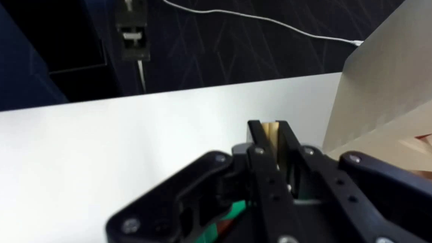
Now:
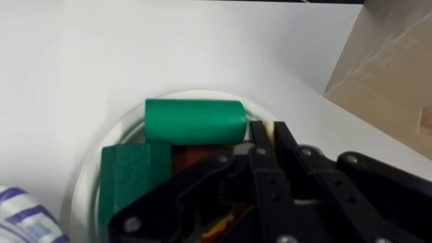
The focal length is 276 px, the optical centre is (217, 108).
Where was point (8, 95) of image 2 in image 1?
[76, 192]
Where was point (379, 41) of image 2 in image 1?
[359, 124]
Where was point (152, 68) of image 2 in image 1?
[184, 152]
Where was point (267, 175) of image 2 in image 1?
on the gripper
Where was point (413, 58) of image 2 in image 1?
[385, 142]
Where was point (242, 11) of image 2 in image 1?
[248, 92]
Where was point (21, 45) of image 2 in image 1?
[79, 147]
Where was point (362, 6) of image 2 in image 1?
[341, 74]
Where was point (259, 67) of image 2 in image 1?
hidden
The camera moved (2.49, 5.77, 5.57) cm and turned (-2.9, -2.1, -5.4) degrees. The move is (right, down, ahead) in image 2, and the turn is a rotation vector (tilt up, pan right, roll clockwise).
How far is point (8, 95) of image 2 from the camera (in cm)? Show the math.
Match in image 1: (76, 192)
Lens distortion: small
Without the rotation = (76, 192) rotated by (2.9, 2.1, 5.4) degrees = (84, 163)
Parallax in x = 84 - 8 = 76 px
Pixels from centre = 84 - 217 = -133 px
Depth = (focal length × move right - pixels from centre × move ahead) / parallax = (276 × 2.49 - (-133) × 5.57) / 76 = (687.24 - (-740.81)) / 76 = 1428.05 / 76 = 18.8 cm
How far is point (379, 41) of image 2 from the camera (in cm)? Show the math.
Match in image 1: (359, 124)
Lens distortion: small
Without the rotation = (359, 124) rotated by (2.9, 2.1, 5.4) degrees = (370, 124)
Parallax in y = 124 - 41 = 83 px
Pixels from centre = 124 - 108 = 16 px
Depth = (focal length × move down - pixels from centre × move ahead) / parallax = (276 × 5.77 - 16 × 5.57) / 83 = (1592.52 - 89.12) / 83 = 1503.4 / 83 = 18.1 cm
